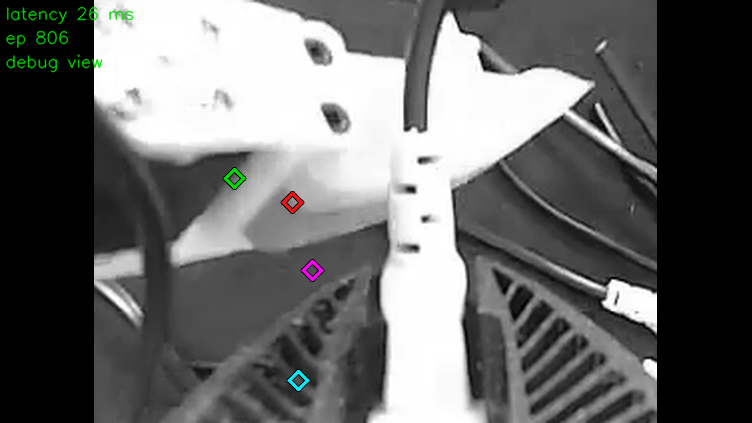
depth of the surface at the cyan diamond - 0.107 m
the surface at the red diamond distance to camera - 0.129 m
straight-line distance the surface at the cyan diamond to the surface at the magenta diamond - 0.165 m
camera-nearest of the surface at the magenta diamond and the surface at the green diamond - The surface at the green diamond
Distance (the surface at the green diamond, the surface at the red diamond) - 0.008 m
